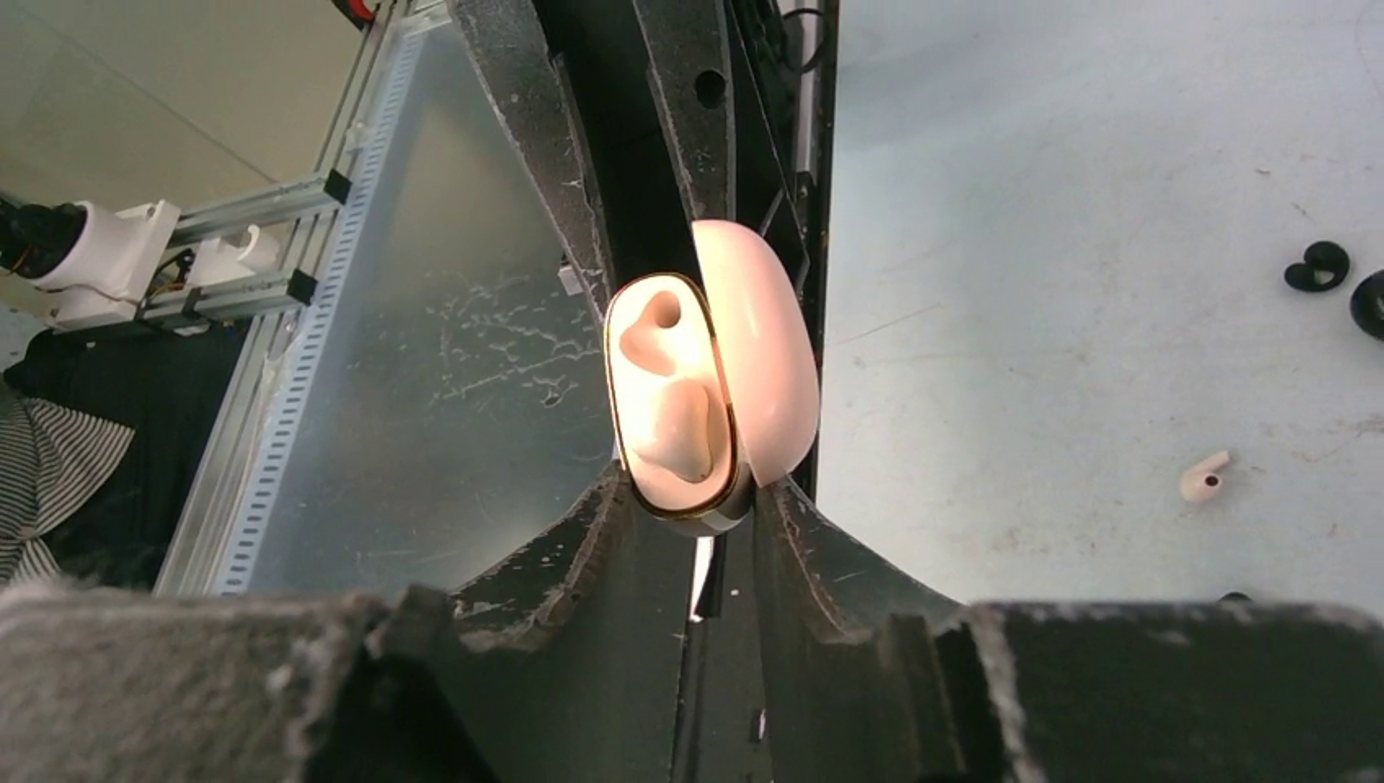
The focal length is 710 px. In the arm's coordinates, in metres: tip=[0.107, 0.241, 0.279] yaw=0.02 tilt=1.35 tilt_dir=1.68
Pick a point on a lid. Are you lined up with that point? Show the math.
Lid: pixel (751, 302)
Spot straight below the gripper: (892, 630)
Offset right in the image ~ 0.024 m (as if seen from straight overhead; perspective puts the point's pixel left of the landing spot)
Offset up in the image ~ 0.019 m
Image right, in the arm's axes = (cos(yaw), sin(yaw)) = (cos(0.02), sin(0.02)) = (1.000, 0.020)
Image up, in the arm's axes = (-sin(yaw), cos(yaw)) = (-0.020, 1.000)
Move = offset right * image right + offset up * image up = 0.024 * (1.000, 0.020) + 0.019 * (-0.020, 1.000) = (0.024, 0.019) m
Target = tip + move = (0.107, 0.241) + (0.024, 0.019) = (0.131, 0.260) m
Length of the move = sqrt(0.024**2 + 0.019**2) = 0.031 m
Lined up (within 0.02 m)? 0.031 >= 0.02, so no
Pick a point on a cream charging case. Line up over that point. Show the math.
Cream charging case: pixel (709, 354)
Spot straight below the gripper: (892, 630)
Offset right in the image ~ 0.013 m (as if seen from straight overhead; perspective puts the point's pixel left of the landing spot)
Offset up in the image ~ 0.015 m
Image right, in the arm's axes = (cos(yaw), sin(yaw)) = (cos(0.02), sin(0.02)) = (1.000, 0.020)
Image up, in the arm's axes = (-sin(yaw), cos(yaw)) = (-0.020, 1.000)
Move = offset right * image right + offset up * image up = 0.013 * (1.000, 0.020) + 0.015 * (-0.020, 1.000) = (0.013, 0.015) m
Target = tip + move = (0.107, 0.241) + (0.013, 0.015) = (0.120, 0.256) m
Length of the move = sqrt(0.013**2 + 0.015**2) = 0.01985 m
Lined up already (within 0.02 m)? 0.01985 < 0.02, so yes
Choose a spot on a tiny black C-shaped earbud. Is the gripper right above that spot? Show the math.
Tiny black C-shaped earbud: pixel (1324, 256)
Spot straight below the gripper: (892, 630)
Offset right in the image ~ 0.238 m
Offset up in the image ~ 0.166 m
Image right, in the arm's axes = (cos(yaw), sin(yaw)) = (cos(0.02), sin(0.02)) = (1.000, 0.020)
Image up, in the arm's axes = (-sin(yaw), cos(yaw)) = (-0.020, 1.000)
Move = offset right * image right + offset up * image up = 0.238 * (1.000, 0.020) + 0.166 * (-0.020, 1.000) = (0.235, 0.171) m
Target = tip + move = (0.107, 0.241) + (0.235, 0.171) = (0.342, 0.412) m
Length of the move = sqrt(0.235**2 + 0.171**2) = 0.291 m
Lined up (within 0.02 m)? 0.291 >= 0.02, so no
